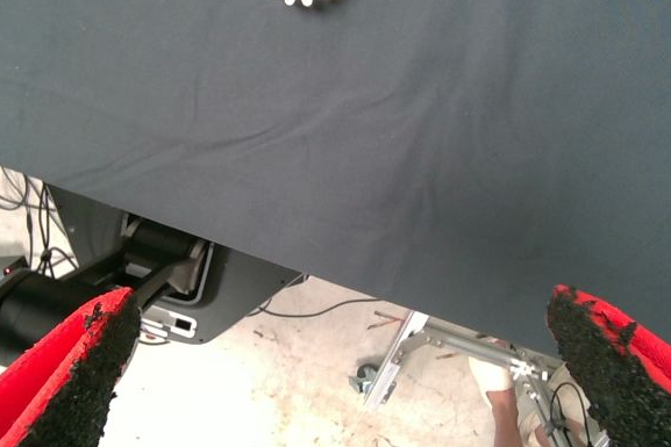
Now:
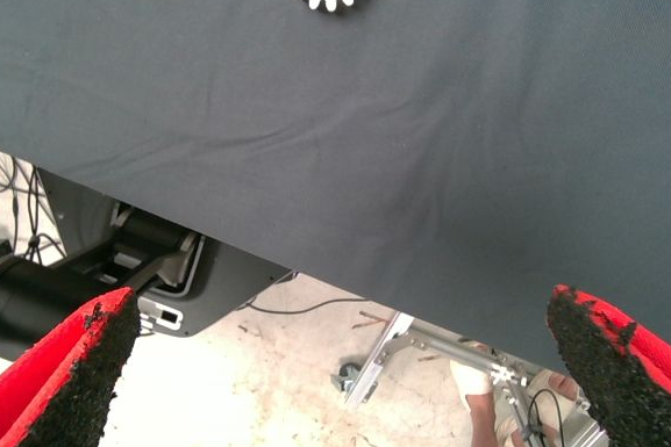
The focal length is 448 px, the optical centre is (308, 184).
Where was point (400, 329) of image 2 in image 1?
[415, 327]
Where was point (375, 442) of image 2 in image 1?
[397, 443]
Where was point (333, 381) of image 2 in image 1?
[351, 383]
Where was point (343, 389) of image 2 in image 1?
[362, 390]
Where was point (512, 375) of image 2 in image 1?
[532, 369]
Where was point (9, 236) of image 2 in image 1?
[25, 252]
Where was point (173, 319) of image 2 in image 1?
[187, 327]
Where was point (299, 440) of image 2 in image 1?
[320, 444]
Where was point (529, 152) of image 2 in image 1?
[520, 137]
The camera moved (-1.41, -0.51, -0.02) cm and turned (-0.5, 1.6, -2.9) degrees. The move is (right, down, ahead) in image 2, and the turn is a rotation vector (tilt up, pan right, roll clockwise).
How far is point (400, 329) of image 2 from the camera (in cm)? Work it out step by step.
In image 1: (415, 327)
Lens distortion: small
Without the rotation = (415, 327) rotated by (0.5, -1.6, 2.9) degrees = (394, 327)
Disparity in x = 394 - 400 = -6 px, too small to triangulate
Estimated depth ~ 119.1 cm
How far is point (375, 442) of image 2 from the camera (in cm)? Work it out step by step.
In image 1: (397, 443)
Lens distortion: small
Without the rotation = (397, 443) rotated by (0.5, -1.6, 2.9) degrees = (371, 440)
Disparity in x = 371 - 375 = -4 px, too small to triangulate
Estimated depth ~ 143.5 cm
